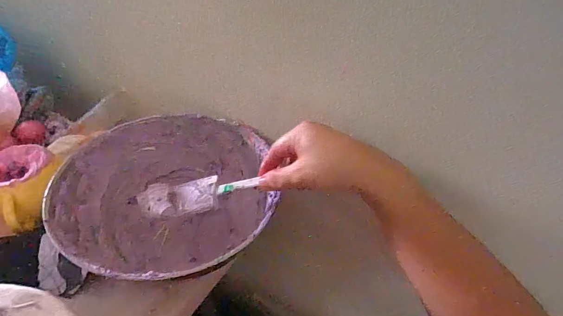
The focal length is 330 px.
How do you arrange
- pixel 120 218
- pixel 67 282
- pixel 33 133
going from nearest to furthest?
pixel 67 282, pixel 120 218, pixel 33 133

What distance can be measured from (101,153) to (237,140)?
172mm

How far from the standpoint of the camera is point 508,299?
0.29 metres

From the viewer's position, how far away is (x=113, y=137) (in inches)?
16.89

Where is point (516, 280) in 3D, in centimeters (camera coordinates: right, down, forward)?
(20.2, 10.5, 28.5)

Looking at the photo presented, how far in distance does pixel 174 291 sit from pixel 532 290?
345 mm

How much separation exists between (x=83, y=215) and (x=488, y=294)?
42.7cm

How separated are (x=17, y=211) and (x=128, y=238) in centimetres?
12.2

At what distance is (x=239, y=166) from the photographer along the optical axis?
0.46 metres

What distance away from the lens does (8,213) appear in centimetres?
37.2

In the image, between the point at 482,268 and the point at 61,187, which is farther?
the point at 61,187

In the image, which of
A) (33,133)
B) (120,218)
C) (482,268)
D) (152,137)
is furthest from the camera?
(33,133)

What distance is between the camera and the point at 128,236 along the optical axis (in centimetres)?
40.1

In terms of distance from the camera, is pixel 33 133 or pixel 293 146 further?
pixel 33 133

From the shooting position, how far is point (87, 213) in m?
0.38

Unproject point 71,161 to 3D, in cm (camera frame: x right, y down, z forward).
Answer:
(-24.4, 0.5, 38.5)

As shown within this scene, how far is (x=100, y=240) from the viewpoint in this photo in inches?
14.72

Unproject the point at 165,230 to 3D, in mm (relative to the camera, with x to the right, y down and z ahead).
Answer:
(-150, 93, 426)

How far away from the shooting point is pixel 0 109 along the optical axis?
456 mm

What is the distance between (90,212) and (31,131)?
23.7 centimetres

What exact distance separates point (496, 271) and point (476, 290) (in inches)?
1.41

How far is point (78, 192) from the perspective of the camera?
383 millimetres

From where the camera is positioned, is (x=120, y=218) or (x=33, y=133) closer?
(x=120, y=218)
